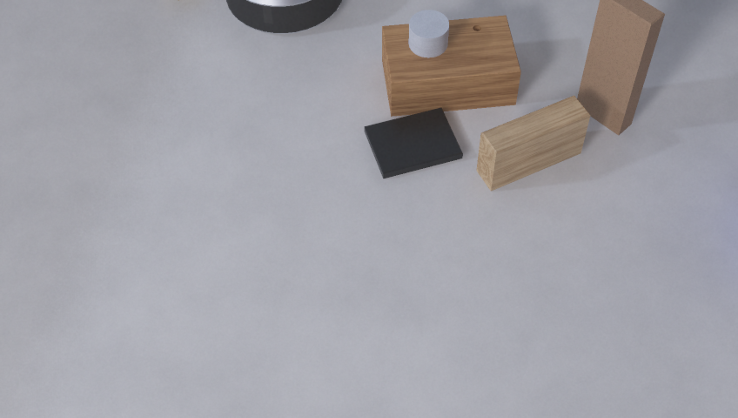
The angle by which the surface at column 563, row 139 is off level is 90°.
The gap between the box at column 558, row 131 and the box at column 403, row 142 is 1.3 cm.
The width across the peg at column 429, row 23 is 2.5 cm.
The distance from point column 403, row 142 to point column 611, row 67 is 13.6 cm.
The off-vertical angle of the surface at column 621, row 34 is 0°.
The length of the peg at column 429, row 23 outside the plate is 1.7 cm.
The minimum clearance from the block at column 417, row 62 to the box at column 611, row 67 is 3.9 cm.
